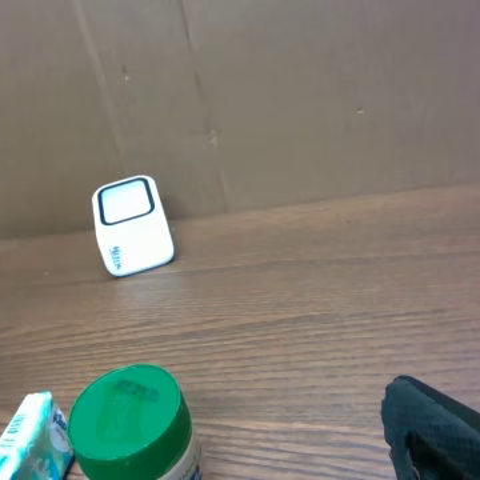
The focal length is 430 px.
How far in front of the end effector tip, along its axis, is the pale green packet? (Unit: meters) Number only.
0.121
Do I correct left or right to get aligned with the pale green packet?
left
